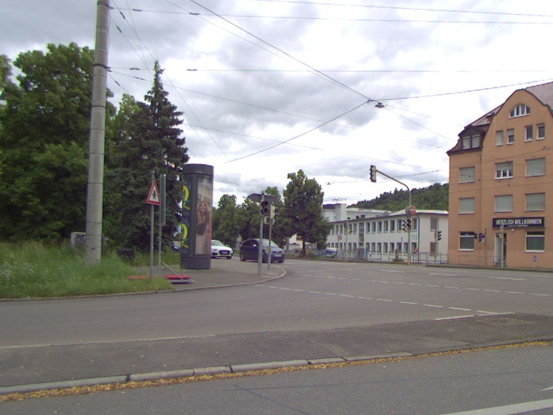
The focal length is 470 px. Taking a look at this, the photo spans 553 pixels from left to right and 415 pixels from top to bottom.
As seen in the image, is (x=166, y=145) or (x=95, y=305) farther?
(x=166, y=145)

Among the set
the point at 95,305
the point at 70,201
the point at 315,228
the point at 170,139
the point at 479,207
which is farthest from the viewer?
the point at 315,228

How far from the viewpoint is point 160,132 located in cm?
2947

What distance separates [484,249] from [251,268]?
33451mm

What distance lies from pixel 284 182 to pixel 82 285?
63280mm

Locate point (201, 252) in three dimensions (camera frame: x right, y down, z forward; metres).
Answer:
(-3.52, 2.07, 22.17)

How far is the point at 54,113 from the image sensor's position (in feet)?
111

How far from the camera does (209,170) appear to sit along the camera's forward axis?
22.7 meters

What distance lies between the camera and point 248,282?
52.1 feet

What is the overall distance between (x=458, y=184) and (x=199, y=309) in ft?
148

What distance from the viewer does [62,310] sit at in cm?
983

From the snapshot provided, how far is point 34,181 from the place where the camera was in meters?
32.9

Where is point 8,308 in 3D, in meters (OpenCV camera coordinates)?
(-5.59, 2.04, 10.06)

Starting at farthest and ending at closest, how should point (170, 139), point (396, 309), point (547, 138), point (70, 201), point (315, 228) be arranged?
1. point (315, 228)
2. point (547, 138)
3. point (70, 201)
4. point (170, 139)
5. point (396, 309)

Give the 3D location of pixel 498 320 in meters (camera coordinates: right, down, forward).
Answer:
(3.79, 1.86, 7.72)

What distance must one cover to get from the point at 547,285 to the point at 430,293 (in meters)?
4.41

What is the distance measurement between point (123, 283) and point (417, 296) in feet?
27.5

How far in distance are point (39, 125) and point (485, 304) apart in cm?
3384

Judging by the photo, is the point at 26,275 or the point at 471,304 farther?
the point at 26,275

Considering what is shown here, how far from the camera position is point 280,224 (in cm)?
7480

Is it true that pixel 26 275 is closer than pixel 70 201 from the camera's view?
Yes

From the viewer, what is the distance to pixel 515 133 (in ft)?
147

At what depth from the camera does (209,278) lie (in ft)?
54.4
